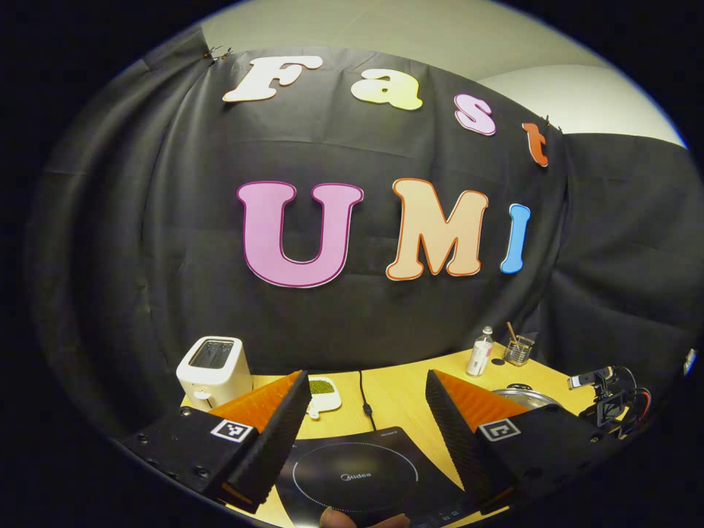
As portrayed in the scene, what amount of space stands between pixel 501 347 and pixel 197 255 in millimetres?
1083

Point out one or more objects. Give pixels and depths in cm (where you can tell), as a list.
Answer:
- white toaster (215, 363): 36.8 cm
- cooktop (368, 477)

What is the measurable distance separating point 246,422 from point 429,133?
0.763m

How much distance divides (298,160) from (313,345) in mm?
546

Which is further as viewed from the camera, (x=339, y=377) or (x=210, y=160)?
(x=339, y=377)

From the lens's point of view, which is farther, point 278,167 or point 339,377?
point 339,377

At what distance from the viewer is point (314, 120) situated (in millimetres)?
503

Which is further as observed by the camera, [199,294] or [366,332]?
[366,332]

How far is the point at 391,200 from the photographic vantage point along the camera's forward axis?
0.568 m

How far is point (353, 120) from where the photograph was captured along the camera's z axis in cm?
52.1

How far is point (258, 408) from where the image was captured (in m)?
0.089

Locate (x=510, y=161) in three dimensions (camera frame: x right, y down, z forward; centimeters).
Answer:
(57.8, -43.8, 64.1)

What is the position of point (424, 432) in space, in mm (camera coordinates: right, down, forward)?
(145, 408, 357)

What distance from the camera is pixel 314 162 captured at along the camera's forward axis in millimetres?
519

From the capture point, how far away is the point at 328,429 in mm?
375

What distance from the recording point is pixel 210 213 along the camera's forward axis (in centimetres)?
49.0

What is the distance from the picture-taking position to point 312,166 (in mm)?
519

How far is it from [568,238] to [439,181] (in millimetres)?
823
